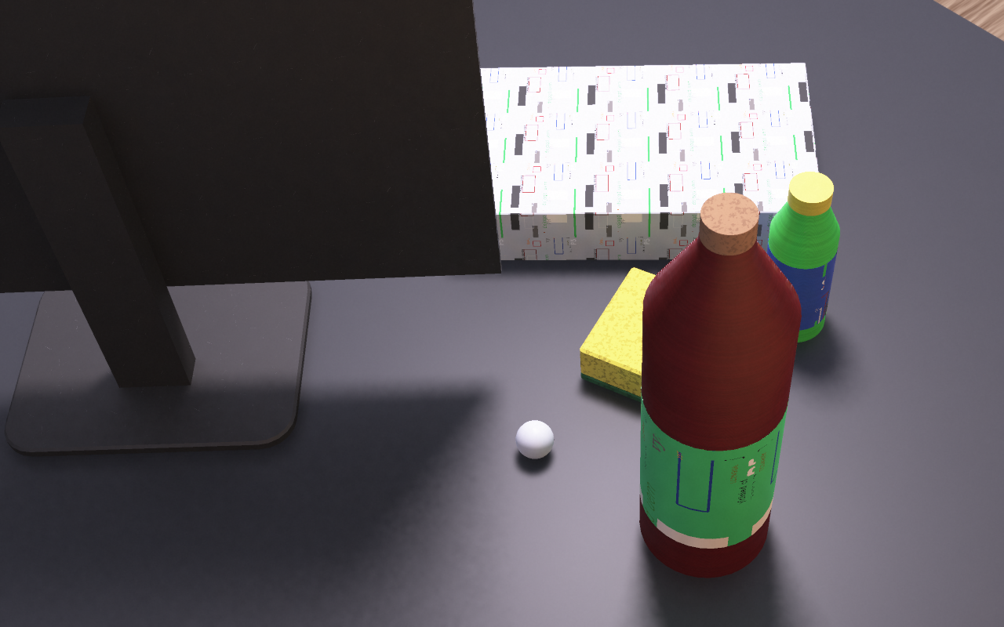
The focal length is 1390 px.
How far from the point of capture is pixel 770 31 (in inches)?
50.13

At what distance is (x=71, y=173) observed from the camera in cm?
87.6

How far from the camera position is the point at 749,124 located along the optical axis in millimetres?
1121

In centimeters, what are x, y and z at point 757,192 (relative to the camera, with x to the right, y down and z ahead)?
(19.7, -9.3, 107.4)

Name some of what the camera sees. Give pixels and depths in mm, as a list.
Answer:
- bottle (714, 393): 769 mm
- box (638, 153): 1109 mm

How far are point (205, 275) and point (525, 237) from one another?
0.254 meters

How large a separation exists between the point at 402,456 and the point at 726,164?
0.343 meters

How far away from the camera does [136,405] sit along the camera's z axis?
1044 millimetres

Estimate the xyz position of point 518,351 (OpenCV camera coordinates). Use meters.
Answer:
(0.013, 0.029, 1.063)

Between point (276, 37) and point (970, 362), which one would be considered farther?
point (970, 362)

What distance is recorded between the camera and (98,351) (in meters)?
1.079

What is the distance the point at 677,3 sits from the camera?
130.7 centimetres

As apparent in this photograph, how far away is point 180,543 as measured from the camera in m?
0.978

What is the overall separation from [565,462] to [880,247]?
0.317m

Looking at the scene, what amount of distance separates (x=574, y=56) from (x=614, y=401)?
38.6 centimetres

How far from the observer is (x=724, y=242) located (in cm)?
71.5

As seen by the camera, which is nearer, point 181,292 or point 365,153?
point 365,153
